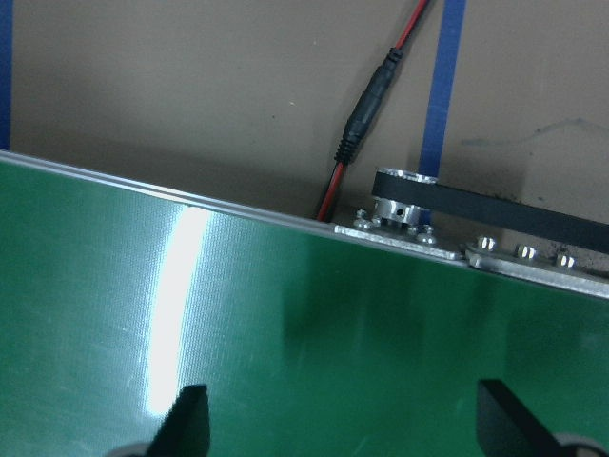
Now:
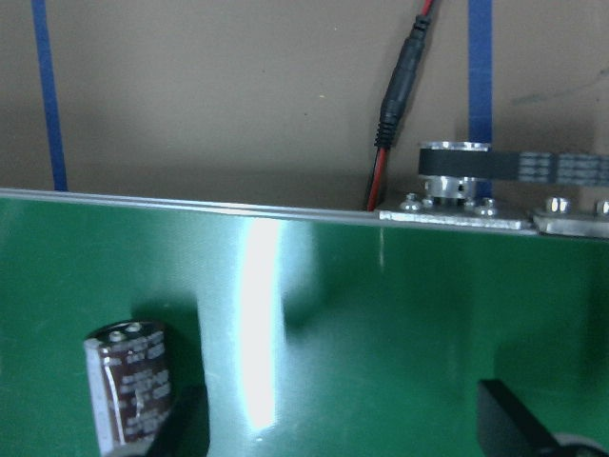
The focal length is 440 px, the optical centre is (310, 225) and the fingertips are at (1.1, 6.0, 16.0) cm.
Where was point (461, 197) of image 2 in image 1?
[405, 222]
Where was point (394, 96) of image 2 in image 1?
[359, 117]
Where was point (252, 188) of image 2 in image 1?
[210, 179]
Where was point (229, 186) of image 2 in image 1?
[186, 173]
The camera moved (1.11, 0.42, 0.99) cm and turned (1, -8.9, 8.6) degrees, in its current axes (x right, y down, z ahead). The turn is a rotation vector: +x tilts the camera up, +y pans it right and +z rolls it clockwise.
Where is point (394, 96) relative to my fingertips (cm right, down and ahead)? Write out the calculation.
Same point in image 1: (359, 117)
Lens distortion: small
Without the rotation = (359, 117) rotated by (-1, 8.9, -8.6) degrees = (413, 111)
Disparity in x = 413 - 394 = 19 px
Pixels from centre = 413 - 310 = 103 px
Depth = (focal length × move right - pixels from centre × move ahead) / disparity = (440 × 1.11 - 103 × 0.99) / 19 = (488.4 - 101.97) / 19 = 386.43 / 19 = 20.3 cm
Right of the camera = (x - centre x) × depth / focal length = (394 - 310) × 20.3 / 440 = 3.9 cm
Down from the camera = (y - centre y) × depth / focal length = (96 - 225) × 20.3 / 440 = -6.0 cm
From the fingertips = (right, down, depth) - fingertips = (3.9, -6.0, 20.3) - (1.1, 6.0, 16.0) = (2.8, -12.0, 4.3) cm
Would closing now pinch that exact spot? no
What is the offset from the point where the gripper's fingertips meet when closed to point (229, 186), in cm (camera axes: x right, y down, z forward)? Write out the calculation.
Same point in image 1: (186, 173)
Lens distortion: small
Without the rotation = (186, 173) rotated by (-1, 8.9, -8.6) degrees = (252, 196)
Disparity in x = 252 - 229 = 23 px
Pixels from centre = 252 - 310 = -58 px
Depth = (focal length × move right - pixels from centre × move ahead) / disparity = (440 × 1.11 - (-58) × 0.99) / 23 = (488.4 - (-57.42)) / 23 = 545.82 / 23 = 23.7 cm
Right of the camera = (x - centre x) × depth / focal length = (229 - 310) × 23.7 / 440 = -4.4 cm
Down from the camera = (y - centre y) × depth / focal length = (186 - 225) × 23.7 / 440 = -2.1 cm
From the fingertips = (right, down, depth) - fingertips = (-4.4, -2.1, 23.7) - (1.1, 6.0, 16.0) = (-5.5, -8.1, 7.7) cm
Would closing now pinch that exact spot? no
